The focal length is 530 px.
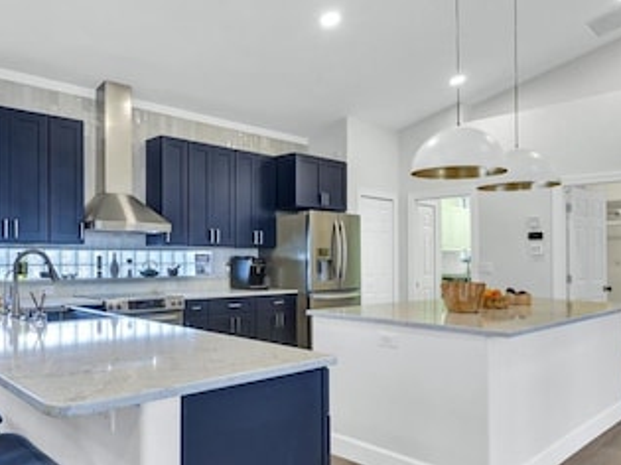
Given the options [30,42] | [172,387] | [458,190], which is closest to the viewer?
[172,387]

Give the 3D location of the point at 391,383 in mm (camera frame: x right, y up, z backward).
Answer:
(436, -873, -3085)

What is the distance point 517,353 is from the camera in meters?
2.96

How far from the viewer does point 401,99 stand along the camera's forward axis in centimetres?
628

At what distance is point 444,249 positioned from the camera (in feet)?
30.2

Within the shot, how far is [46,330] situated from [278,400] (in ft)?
4.22

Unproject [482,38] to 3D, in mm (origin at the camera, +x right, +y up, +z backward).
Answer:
(1531, 1787, -5282)

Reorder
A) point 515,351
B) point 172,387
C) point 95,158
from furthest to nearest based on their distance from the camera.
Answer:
point 95,158 → point 515,351 → point 172,387

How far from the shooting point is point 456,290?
343cm

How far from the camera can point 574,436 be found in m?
3.57

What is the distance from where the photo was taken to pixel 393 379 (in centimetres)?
308

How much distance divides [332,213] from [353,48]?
176cm

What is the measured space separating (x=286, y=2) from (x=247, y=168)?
80.5 inches

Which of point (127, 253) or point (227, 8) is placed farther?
point (127, 253)

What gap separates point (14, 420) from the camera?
1.96 metres

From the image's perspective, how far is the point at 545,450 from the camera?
3216 mm

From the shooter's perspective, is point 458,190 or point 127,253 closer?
point 127,253

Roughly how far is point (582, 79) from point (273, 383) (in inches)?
221

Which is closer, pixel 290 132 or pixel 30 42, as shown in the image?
pixel 30 42

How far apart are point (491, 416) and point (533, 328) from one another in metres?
0.51

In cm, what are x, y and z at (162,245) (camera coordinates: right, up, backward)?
(-148, -13, -501)

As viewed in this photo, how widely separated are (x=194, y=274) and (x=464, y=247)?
5.60m

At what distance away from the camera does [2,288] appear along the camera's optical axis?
328 centimetres
